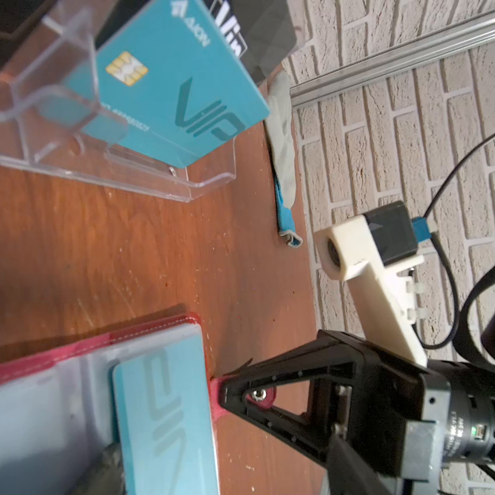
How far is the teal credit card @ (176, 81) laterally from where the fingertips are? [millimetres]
16mm left
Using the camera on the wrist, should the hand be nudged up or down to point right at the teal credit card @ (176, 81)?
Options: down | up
up
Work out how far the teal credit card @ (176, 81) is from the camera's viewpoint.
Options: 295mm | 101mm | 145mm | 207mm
101mm
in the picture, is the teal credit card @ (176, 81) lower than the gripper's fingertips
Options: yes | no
no
